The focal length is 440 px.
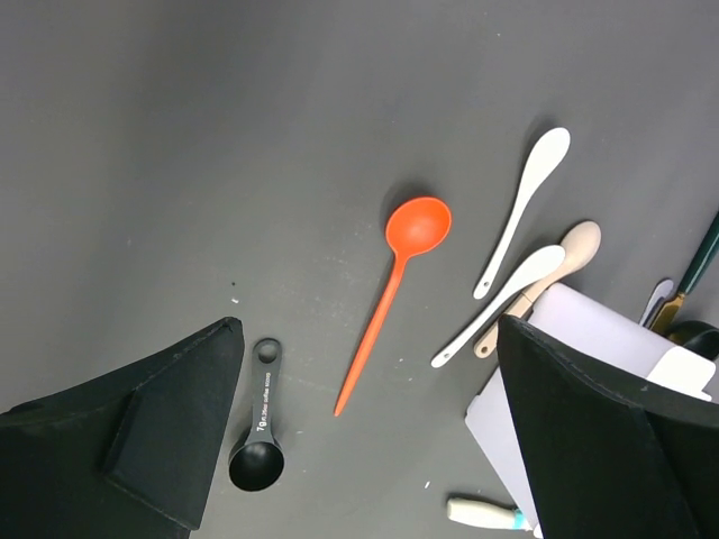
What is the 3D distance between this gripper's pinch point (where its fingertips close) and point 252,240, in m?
0.137

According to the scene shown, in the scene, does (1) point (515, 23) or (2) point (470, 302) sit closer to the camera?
(1) point (515, 23)

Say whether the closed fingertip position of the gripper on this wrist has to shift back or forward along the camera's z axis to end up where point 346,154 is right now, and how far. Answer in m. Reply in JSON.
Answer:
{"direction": "forward", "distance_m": 0.109}

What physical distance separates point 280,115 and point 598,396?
0.696 ft

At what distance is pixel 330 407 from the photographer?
1.070 feet

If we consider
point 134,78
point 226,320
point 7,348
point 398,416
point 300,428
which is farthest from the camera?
point 398,416

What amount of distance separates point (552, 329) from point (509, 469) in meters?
0.105

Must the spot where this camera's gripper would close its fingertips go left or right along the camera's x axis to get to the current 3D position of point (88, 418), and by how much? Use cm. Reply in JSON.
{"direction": "left", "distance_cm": 4.5}

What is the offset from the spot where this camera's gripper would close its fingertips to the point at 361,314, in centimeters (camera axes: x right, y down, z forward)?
(-0.4, 1.2, 15.4)

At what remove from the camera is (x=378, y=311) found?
0.298 m

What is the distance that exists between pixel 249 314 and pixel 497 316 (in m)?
0.185

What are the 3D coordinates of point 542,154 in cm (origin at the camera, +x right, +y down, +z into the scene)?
(11.6, -7.6, 28.5)

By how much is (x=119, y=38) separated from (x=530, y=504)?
1.171ft

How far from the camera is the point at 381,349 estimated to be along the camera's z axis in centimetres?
32.0

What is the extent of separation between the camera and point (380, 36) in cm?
23.9

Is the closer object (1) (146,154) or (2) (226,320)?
(2) (226,320)

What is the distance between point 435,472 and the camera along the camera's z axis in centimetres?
38.8

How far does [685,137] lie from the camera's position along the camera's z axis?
325mm

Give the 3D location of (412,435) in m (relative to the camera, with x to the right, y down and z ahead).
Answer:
(0.039, 0.137, 0.362)

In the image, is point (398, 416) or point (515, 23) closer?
point (515, 23)

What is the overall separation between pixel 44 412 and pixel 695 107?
0.409 metres

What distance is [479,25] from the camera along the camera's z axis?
25.2cm

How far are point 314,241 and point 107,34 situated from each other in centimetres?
14.7

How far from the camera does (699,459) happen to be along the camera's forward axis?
0.188 ft

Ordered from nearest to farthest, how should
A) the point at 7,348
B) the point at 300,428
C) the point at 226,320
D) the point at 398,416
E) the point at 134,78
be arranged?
the point at 226,320
the point at 134,78
the point at 7,348
the point at 300,428
the point at 398,416

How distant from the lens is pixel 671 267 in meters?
0.375

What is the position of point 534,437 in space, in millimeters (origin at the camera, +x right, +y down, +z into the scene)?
(45, 44, 115)
